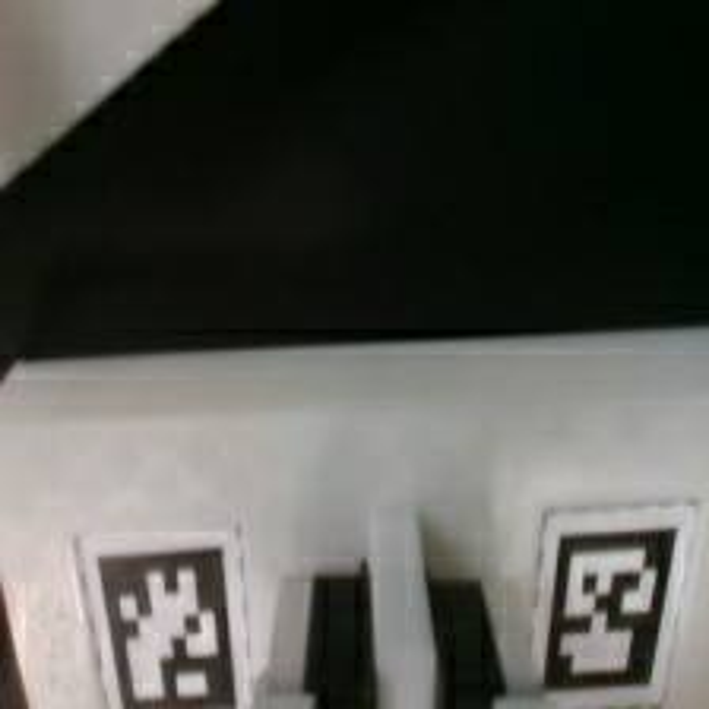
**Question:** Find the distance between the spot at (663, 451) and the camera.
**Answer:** 0.070 m.

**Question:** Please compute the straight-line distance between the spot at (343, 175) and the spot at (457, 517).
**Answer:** 0.034 m.

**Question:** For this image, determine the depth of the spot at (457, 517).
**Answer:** 0.071 m.

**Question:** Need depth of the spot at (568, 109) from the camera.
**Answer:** 0.078 m.

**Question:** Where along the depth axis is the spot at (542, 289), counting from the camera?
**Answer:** 0.084 m.

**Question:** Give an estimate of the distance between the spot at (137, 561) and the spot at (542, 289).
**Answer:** 0.068 m.

